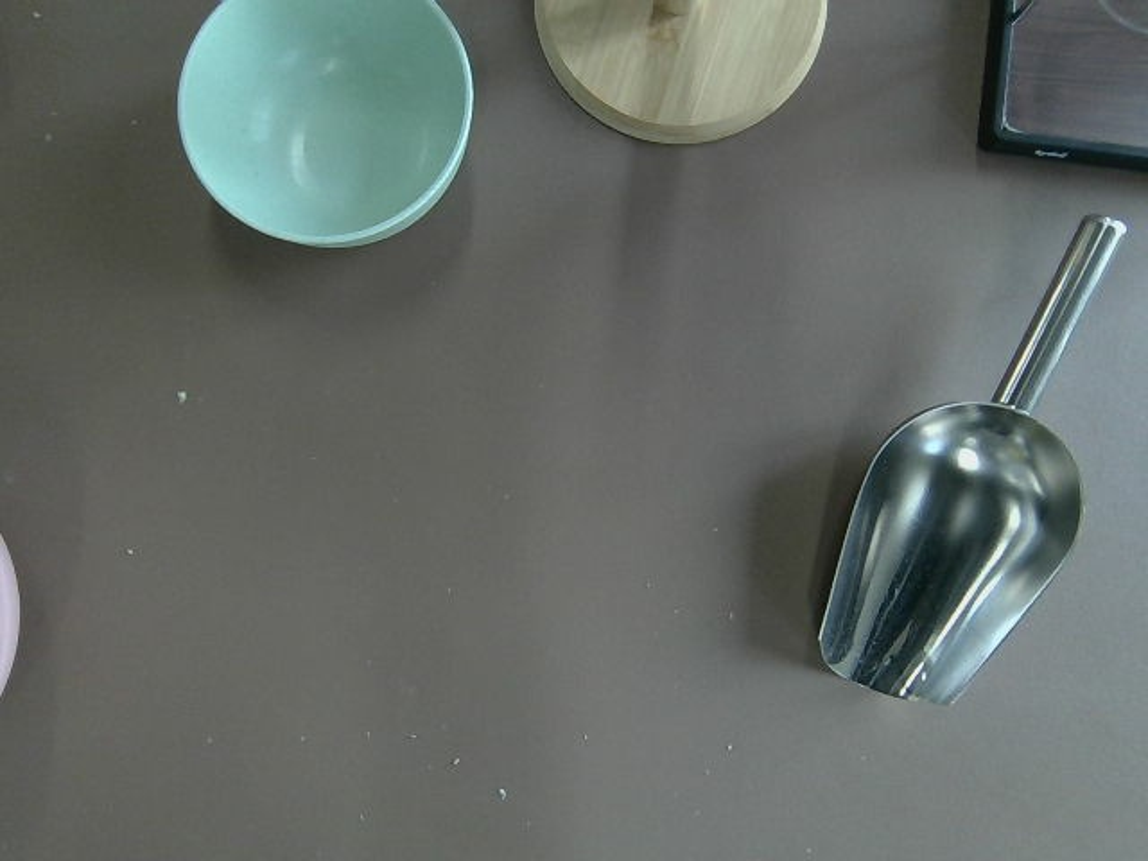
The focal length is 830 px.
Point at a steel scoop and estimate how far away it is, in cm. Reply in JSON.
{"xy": [965, 512], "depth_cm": 39.2}
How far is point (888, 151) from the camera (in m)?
0.43
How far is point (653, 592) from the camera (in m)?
0.41
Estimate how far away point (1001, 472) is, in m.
0.39
